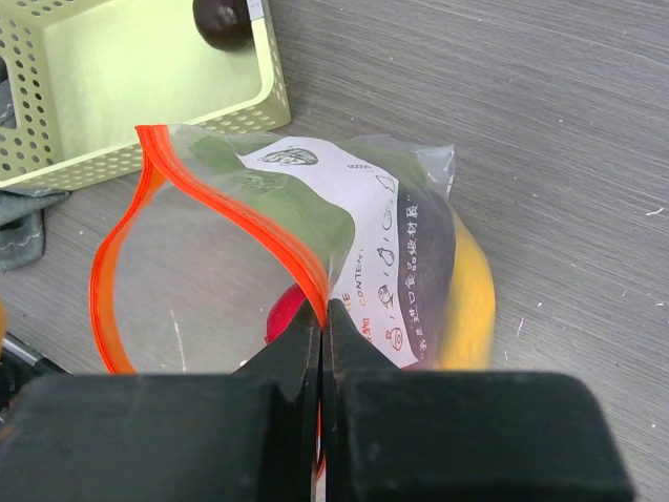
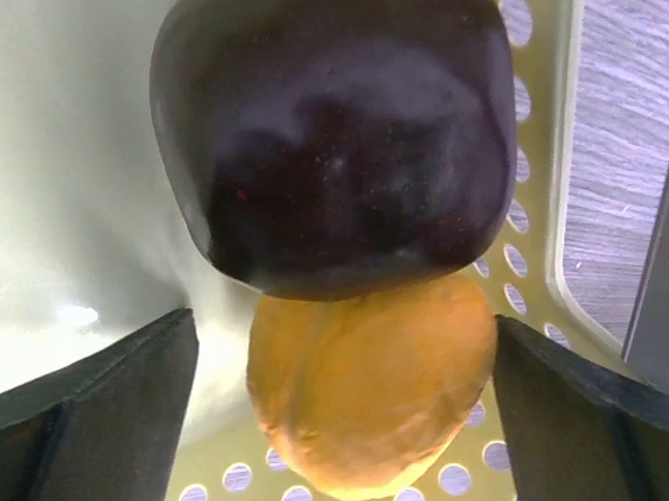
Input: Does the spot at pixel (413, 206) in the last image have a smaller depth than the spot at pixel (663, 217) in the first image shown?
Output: yes
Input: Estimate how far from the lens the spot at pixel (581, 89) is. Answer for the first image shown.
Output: 338 mm
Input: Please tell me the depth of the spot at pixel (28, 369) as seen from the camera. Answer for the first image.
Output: 459 mm
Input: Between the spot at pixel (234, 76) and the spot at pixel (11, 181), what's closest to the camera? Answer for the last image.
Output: the spot at pixel (234, 76)
